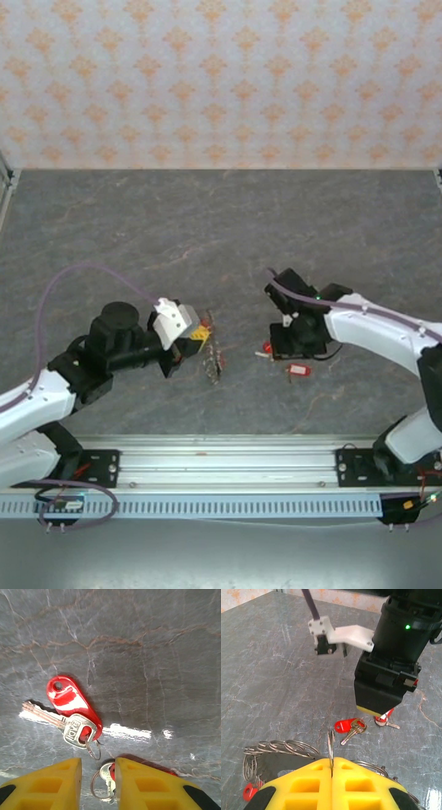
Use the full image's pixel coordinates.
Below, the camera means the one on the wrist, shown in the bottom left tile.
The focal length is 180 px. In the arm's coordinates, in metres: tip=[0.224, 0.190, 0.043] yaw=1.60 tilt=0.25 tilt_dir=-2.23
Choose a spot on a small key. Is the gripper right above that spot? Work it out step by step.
Small key: pixel (105, 782)
Where the gripper would land: (107, 737)
Error right in the picture ≈ -0.001 m
Error up in the picture ≈ -0.037 m
Picture right, in the arm's axes = (cos(yaw), sin(yaw)) = (cos(1.60), sin(1.60)) = (-0.029, 1.000)
Picture up, in the arm's axes = (-sin(yaw), cos(yaw)) = (-1.000, -0.029)
Move = error right × picture right + error up × picture up = -0.001 × (-0.029, 1.000) + (-0.037) × (-1.000, -0.029) = (0.037, 0.000) m
New position = tip + move = (0.224, 0.190) + (0.037, 0.000) = (0.261, 0.190) m
Length of the move = √(0.037² + 0.000²) = 0.037 m
Lined up (within 0.02 m)? 0.037 ≥ 0.02, so no
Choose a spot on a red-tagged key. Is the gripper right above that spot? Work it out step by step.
Red-tagged key: pixel (69, 704)
Where the gripper would land: (107, 737)
Error right in the picture ≈ -0.024 m
Error up in the picture ≈ 0.024 m
Picture right, in the arm's axes = (cos(yaw), sin(yaw)) = (cos(1.60), sin(1.60)) = (-0.029, 1.000)
Picture up, in the arm's axes = (-sin(yaw), cos(yaw)) = (-1.000, -0.029)
Move = error right × picture right + error up × picture up = -0.024 × (-0.029, 1.000) + 0.024 × (-1.000, -0.029) = (-0.023, -0.025) m
New position = tip + move = (0.224, 0.190) + (-0.023, -0.025) = (0.201, 0.165) m
Length of the move = √((-0.023)² + (-0.025)²) = 0.034 m
Lined up (within 0.02 m)? 0.034 ≥ 0.02, so no
